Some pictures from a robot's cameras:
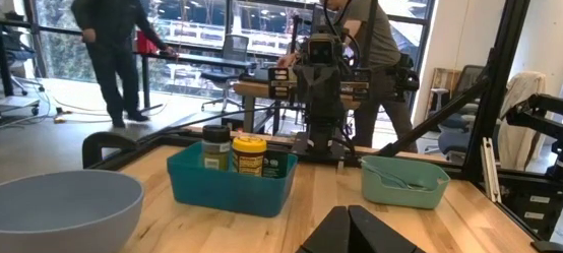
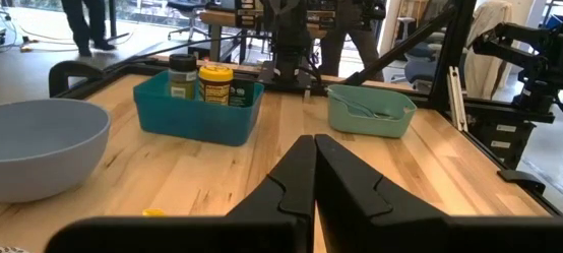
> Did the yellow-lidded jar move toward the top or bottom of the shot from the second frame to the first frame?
bottom
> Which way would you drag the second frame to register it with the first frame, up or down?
down
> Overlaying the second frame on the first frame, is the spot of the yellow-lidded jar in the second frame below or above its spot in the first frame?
above
